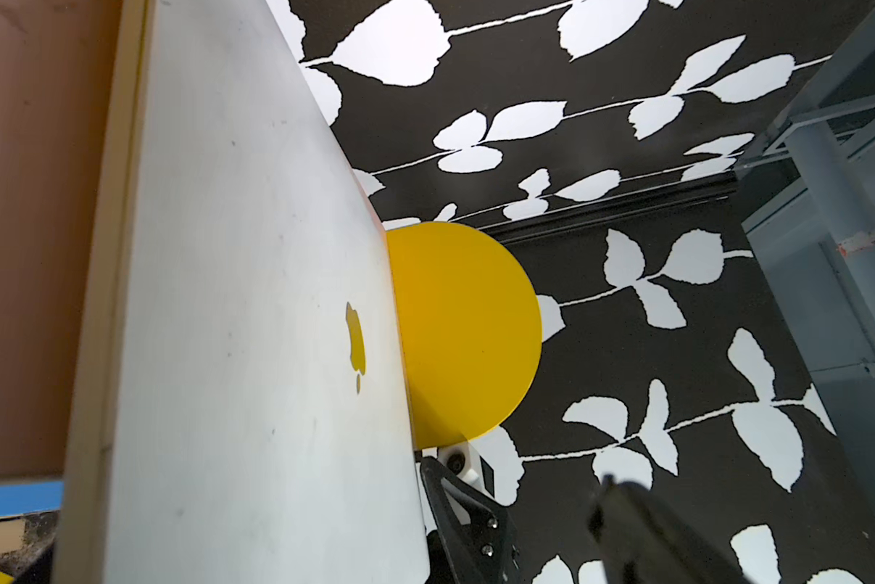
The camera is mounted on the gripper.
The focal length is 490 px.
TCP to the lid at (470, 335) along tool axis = 30 cm
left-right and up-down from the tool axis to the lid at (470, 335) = 9 cm right; 20 cm down
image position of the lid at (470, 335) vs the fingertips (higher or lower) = higher
